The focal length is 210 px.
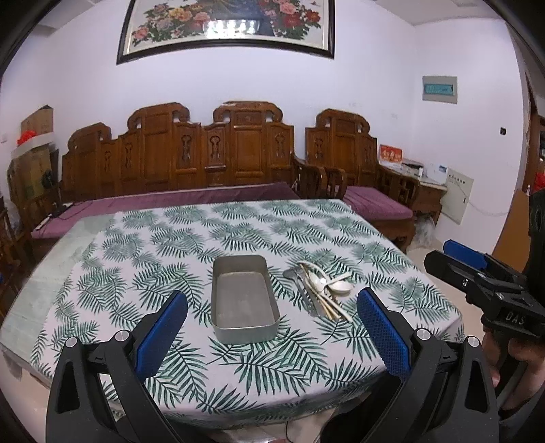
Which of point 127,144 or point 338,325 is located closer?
point 338,325

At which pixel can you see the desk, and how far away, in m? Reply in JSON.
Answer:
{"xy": [143, 245], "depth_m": 0.592}

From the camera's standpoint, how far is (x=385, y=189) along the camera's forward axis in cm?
157.8

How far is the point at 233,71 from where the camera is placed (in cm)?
122.0

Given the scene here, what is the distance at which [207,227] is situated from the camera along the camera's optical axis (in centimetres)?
71.8

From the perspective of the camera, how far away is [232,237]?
26.22 inches

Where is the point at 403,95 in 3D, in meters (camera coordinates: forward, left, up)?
(1.482, -1.337, 1.389)

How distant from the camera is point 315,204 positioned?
0.95 m

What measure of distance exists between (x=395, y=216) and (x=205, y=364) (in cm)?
134.3

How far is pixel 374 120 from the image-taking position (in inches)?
62.03

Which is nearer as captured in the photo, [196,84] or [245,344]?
[245,344]

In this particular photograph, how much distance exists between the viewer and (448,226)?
142.8 cm

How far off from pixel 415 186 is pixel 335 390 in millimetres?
1462

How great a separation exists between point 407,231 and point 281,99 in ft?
4.50

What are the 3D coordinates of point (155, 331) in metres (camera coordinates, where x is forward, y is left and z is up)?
(0.077, 0.053, -0.045)

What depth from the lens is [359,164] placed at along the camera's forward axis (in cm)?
164.4

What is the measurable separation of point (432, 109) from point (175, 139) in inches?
93.16

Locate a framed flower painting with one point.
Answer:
(227, 27)

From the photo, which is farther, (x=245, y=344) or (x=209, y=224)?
(x=209, y=224)
